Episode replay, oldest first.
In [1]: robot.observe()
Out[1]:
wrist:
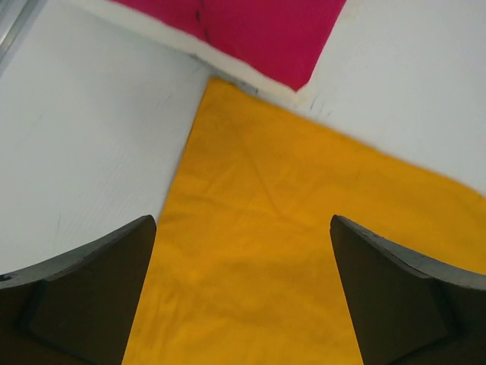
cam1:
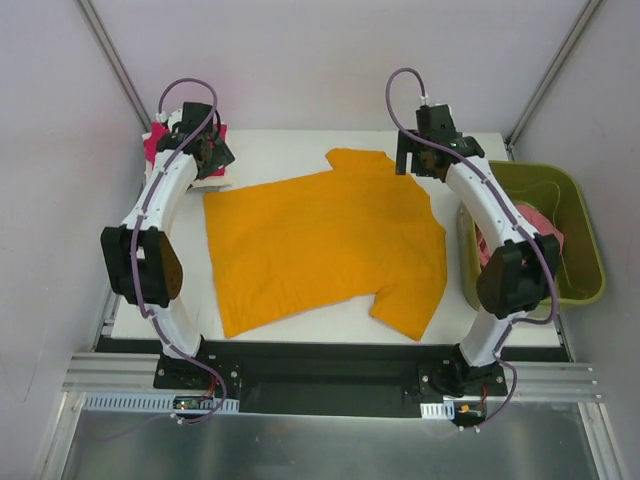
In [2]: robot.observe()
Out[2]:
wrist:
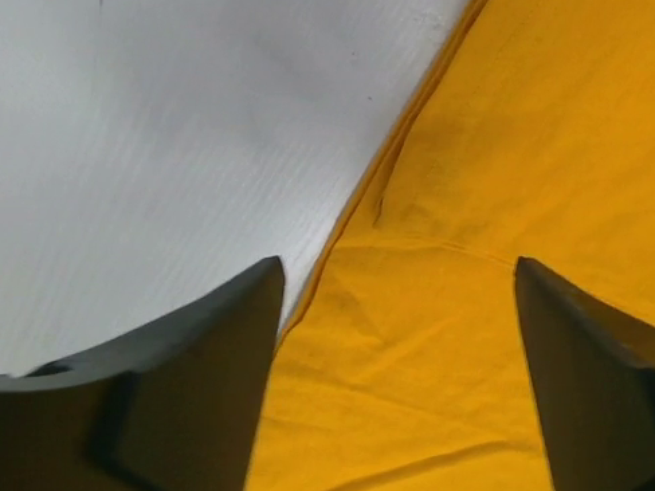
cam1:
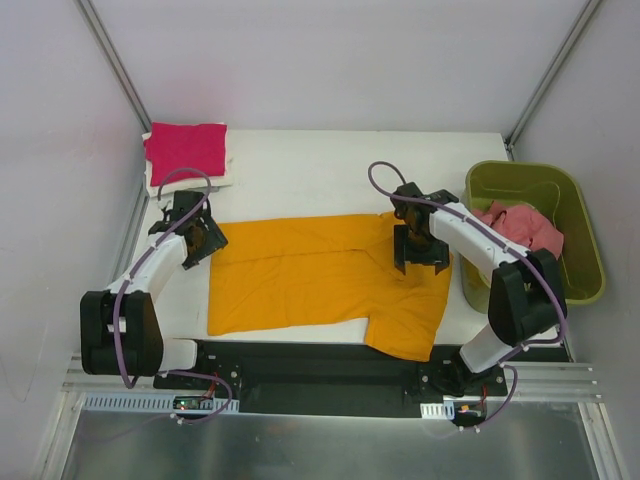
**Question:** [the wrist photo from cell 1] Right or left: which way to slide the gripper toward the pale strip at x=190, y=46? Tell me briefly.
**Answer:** Left, as far as I can tell.

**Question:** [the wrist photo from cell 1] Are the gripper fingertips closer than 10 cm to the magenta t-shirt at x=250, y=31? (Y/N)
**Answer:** N.

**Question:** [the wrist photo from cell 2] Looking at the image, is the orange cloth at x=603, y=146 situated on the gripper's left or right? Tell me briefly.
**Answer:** Should be right.

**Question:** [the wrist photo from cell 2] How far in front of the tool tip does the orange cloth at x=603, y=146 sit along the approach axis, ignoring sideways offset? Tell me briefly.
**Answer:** Roughly 5.9 cm ahead of the tips.

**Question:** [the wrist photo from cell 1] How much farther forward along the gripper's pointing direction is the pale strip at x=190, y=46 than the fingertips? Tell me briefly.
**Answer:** Looks like 16.5 cm.

